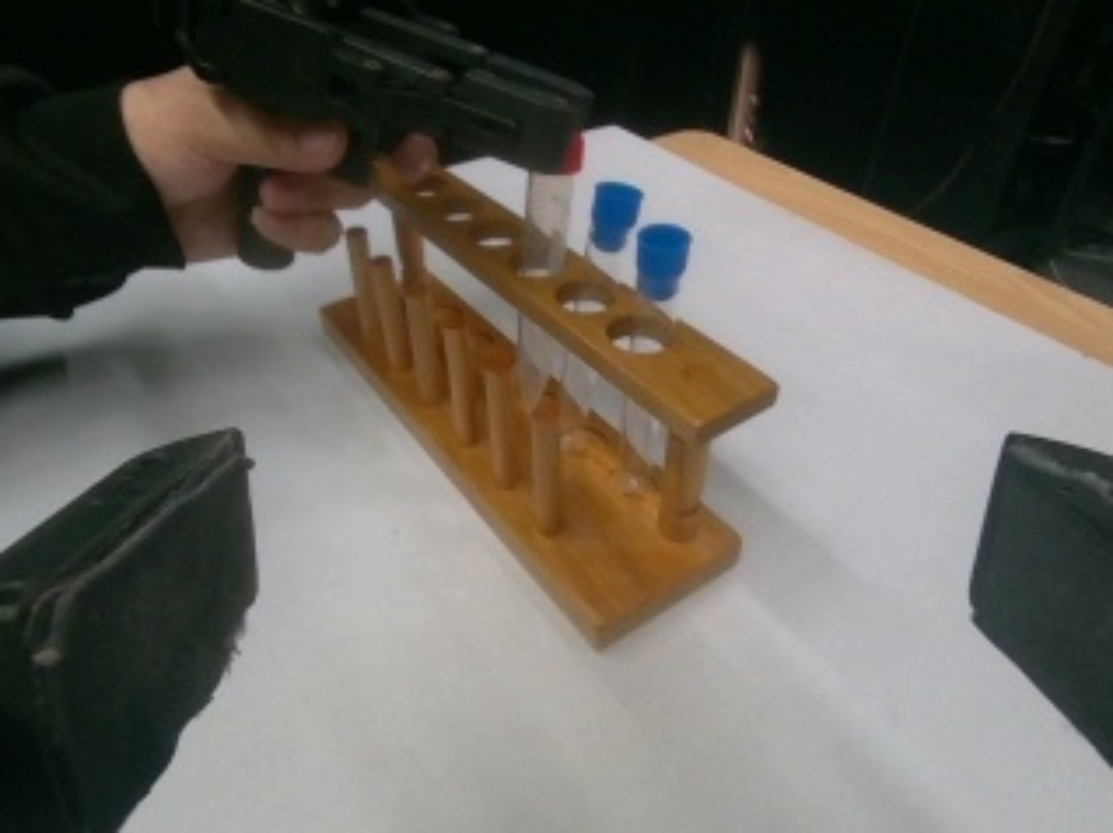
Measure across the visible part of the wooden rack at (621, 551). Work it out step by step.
Physical size ~ 10.1 cm
Edges: (469, 498), (613, 282)
Size in pixels = sqrt((613 - 469)**2 + (498 - 282)**2) = 260 px
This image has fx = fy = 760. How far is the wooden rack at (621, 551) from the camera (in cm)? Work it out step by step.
Depth = focal length * physical size / size in pixels = 760 * 10.1 / 260 = 29.5 cm
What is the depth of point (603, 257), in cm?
26.1
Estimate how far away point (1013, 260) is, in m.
1.545
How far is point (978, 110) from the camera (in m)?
1.304
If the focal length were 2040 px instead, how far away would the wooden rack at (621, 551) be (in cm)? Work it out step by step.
Depth = focal length * physical size / size in pixels = 2040 * 10.1 / 260 = 79.2 cm
